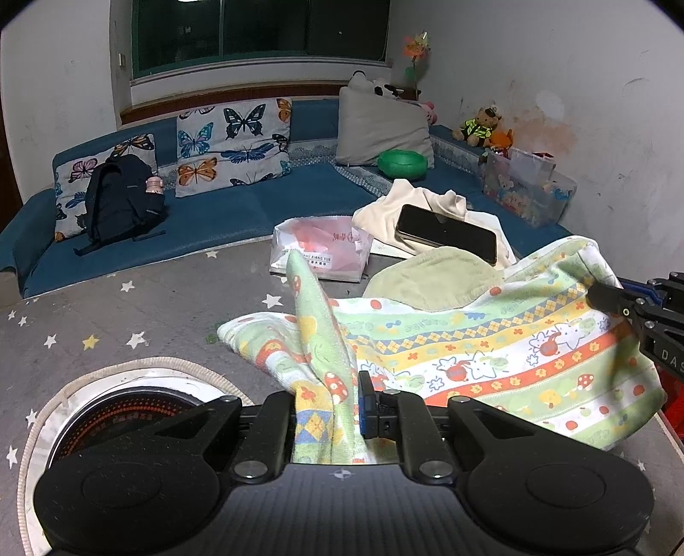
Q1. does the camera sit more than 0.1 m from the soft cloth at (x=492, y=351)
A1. yes

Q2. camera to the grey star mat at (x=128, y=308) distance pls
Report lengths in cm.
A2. approx. 34.3 cm

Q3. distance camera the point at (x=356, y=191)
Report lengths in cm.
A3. approx. 139.4 cm

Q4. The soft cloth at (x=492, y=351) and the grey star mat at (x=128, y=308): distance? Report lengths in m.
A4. approx. 0.408 m

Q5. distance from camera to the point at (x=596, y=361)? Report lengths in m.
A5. approx. 0.172 m

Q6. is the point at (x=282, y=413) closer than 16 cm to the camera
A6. yes

